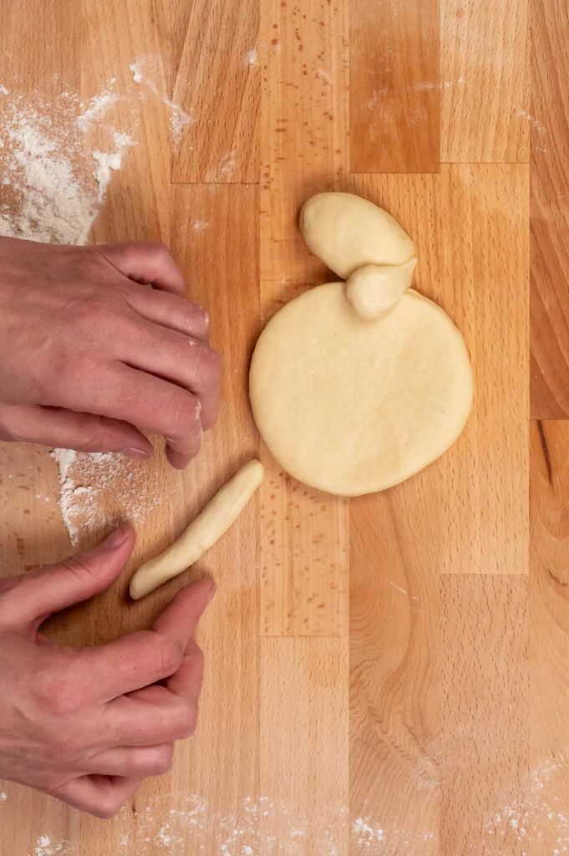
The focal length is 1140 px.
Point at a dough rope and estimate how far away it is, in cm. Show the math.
Location: (200, 532)
Endpoints: (133, 598), (262, 466)
Size in pixels = sqrt((262 - 133)^2 + (598 - 466)^2) = 185 px
True size ≈ 8.4 cm
Depth = focal length * true size / size in pixels = 1140 * 8.4 / 185 = 51.8 cm
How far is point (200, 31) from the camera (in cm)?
52.5
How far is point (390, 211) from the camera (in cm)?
52.4
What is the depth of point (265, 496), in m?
0.531
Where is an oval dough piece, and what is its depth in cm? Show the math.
Location: (359, 390)
Endpoints: (250, 394), (470, 385)
Size in pixels = sqrt((470 - 250)^2 + (394 - 385)^2) = 220 px
True size ≈ 10.0 cm
Depth = focal length * true size / size in pixels = 1140 * 10.0 / 220 = 51.8 cm
